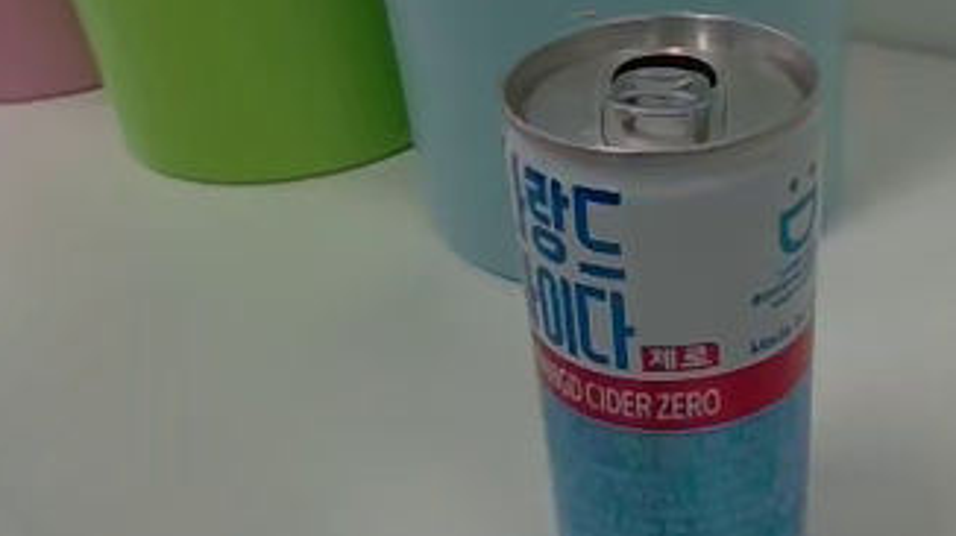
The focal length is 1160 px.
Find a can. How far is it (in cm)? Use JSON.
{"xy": [670, 218], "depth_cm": 17.1}
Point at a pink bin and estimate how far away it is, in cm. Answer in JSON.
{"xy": [4, 16], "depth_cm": 49.4}
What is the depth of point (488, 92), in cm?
33.6
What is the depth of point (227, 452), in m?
0.317
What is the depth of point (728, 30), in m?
0.200
